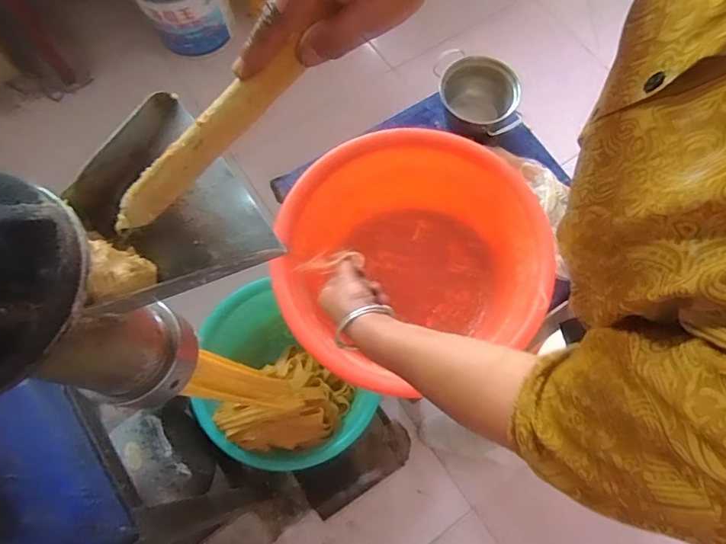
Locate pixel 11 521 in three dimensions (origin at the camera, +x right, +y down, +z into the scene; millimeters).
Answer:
(-390, 279, 573)

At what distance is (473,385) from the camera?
0.442 meters

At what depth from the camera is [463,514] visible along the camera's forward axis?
114.3 cm

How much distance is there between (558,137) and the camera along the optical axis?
4.874ft

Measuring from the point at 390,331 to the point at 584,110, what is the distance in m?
1.278

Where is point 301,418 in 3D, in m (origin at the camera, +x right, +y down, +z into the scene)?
(-0.128, 0.312, 1.041)

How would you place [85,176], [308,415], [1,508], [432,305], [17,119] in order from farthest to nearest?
[17,119]
[308,415]
[432,305]
[1,508]
[85,176]

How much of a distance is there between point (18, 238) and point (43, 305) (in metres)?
0.040

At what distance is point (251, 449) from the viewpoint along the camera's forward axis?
1.040 meters

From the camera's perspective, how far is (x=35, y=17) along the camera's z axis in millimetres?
1531

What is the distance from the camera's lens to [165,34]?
61.72 inches

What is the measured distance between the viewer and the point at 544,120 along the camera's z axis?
4.829 feet

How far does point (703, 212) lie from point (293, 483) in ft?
3.734

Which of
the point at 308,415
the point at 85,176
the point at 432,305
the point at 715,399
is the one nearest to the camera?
the point at 715,399

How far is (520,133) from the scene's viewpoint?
0.976 m

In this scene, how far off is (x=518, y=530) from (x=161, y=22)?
1741mm

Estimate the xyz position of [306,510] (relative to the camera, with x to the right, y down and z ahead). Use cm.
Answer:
(-12.9, 55.2, 113.6)

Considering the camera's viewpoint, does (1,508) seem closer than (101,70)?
Yes

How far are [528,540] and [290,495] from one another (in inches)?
22.62

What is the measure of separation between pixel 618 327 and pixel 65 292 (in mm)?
330

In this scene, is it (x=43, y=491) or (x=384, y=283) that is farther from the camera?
(x=384, y=283)

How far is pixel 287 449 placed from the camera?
106.7 cm

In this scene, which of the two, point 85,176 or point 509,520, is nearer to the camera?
point 85,176
